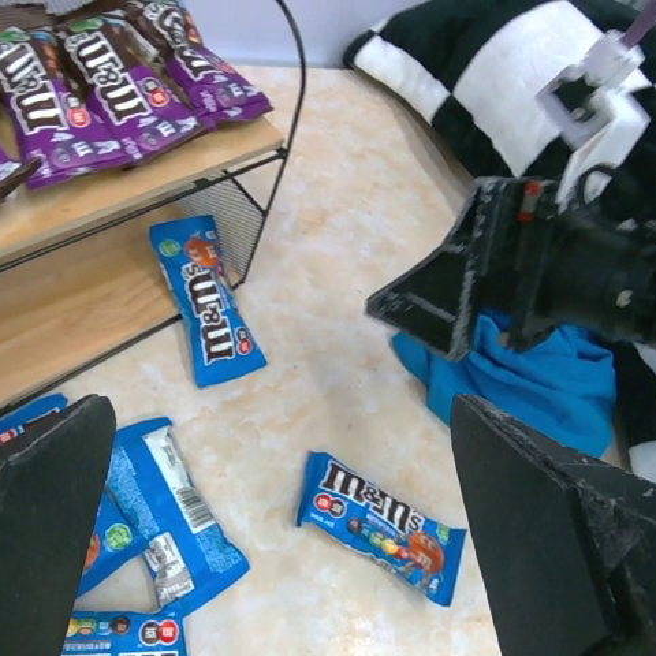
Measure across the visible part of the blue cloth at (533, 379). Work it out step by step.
True span ≈ 20.2 cm
Edge pixels: (393, 348), (616, 398)
Apparent span = √((616 − 393)² + (398 − 348)²) = 229 px
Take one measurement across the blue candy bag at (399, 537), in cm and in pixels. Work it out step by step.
True span ≈ 12.9 cm
Edge pixels: (303, 484), (458, 571)
Apparent span = √((458 − 303)² + (571 − 484)²) = 178 px
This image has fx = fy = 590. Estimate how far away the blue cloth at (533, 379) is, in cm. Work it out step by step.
Depth = focal length × true span ÷ apparent span = 590 × 20.2 ÷ 229 = 52.0 cm
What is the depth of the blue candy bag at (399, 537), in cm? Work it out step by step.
Depth = focal length × true span ÷ apparent span = 590 × 12.9 ÷ 178 = 42.8 cm
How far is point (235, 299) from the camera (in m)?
0.529
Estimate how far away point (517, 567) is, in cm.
10.7
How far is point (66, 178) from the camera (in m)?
0.313
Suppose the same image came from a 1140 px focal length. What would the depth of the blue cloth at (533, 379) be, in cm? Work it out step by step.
Depth = focal length × true span ÷ apparent span = 1140 × 20.2 ÷ 229 = 100.6 cm
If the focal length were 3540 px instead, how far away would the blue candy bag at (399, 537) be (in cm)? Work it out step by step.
Depth = focal length × true span ÷ apparent span = 3540 × 12.9 ÷ 178 = 256.6 cm
